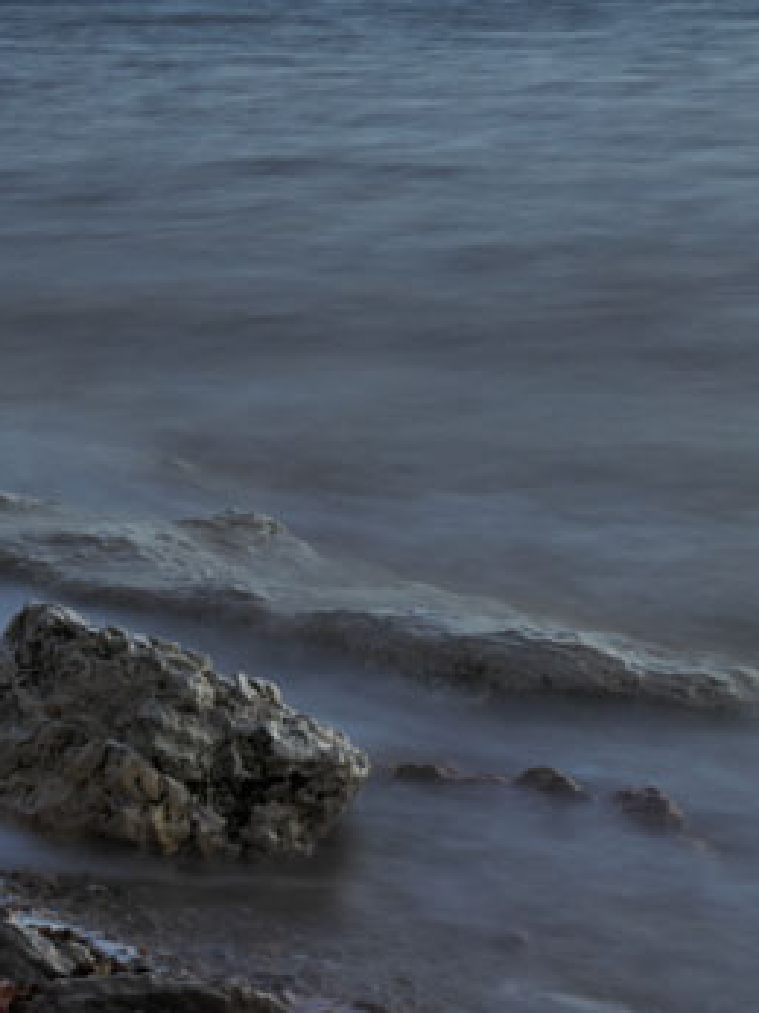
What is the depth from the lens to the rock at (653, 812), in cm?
498.4
